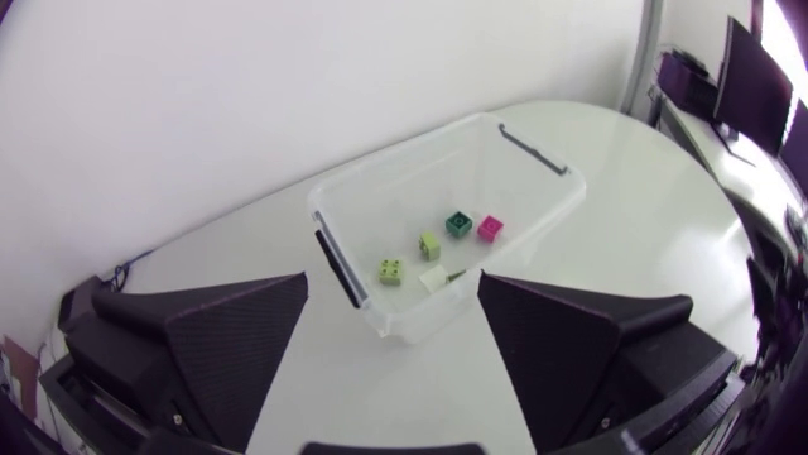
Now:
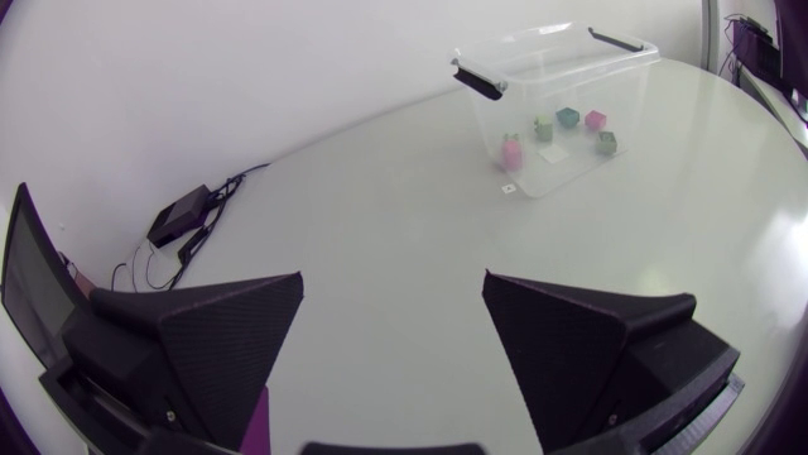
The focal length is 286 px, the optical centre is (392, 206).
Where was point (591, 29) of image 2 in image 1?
[502, 126]
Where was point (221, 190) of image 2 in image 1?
[113, 280]
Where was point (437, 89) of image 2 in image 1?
[317, 164]
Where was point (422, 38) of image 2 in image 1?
[298, 111]
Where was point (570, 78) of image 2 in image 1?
[454, 291]
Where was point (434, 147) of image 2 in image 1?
[310, 260]
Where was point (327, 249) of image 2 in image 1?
hidden
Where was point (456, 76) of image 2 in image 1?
[320, 233]
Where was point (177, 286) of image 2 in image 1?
hidden
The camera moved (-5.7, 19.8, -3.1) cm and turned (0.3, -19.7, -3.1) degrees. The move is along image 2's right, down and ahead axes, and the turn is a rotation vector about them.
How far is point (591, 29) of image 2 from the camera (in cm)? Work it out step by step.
In image 1: (502, 126)
Lens distortion: too large to triangulate
Depth by eye ≈ 32.5 cm
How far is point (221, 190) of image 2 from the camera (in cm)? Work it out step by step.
In image 1: (113, 280)
Lens distortion: too large to triangulate
Depth by eye ≈ 68.9 cm
